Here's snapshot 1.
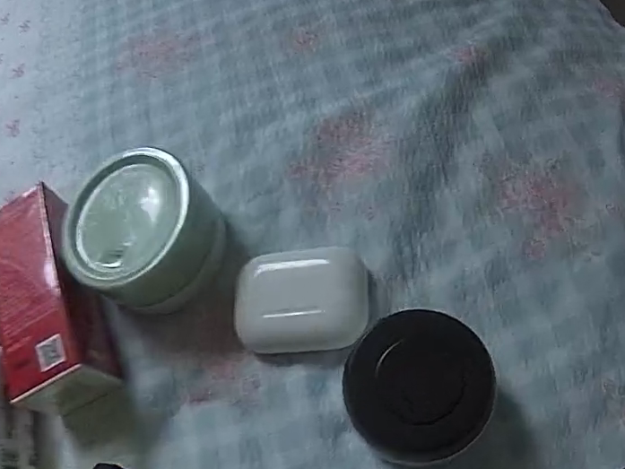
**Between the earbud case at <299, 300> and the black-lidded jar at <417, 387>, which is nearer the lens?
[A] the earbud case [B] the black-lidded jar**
B

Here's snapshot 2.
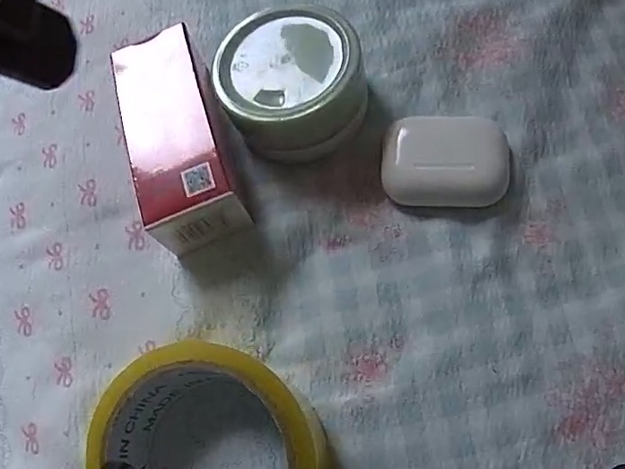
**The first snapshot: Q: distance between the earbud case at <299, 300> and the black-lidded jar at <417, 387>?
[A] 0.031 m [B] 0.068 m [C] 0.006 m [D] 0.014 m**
B

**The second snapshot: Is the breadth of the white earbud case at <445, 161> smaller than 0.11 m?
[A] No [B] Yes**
B

